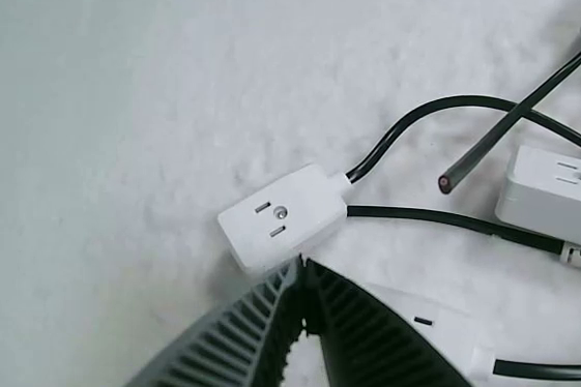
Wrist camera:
### Is the width of the white plug at (277, 222) above 60 mm?
no

### What's the overall length of the white plug at (277, 222)? Roughly is fine. Answer in a sentence.
The longest measurement of the white plug at (277, 222) is around 51 mm.

